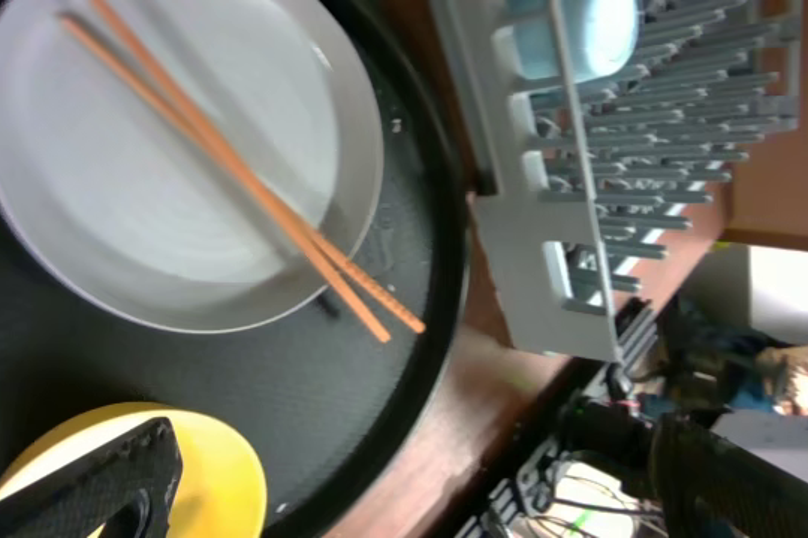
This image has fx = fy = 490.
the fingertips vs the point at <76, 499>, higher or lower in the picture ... higher
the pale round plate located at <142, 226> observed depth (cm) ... 24
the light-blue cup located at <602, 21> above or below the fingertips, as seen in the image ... above
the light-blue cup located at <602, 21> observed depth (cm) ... 29
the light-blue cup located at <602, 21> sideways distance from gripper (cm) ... 11 right
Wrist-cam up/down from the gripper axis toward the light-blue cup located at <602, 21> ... up
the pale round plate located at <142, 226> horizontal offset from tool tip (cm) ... 13 left
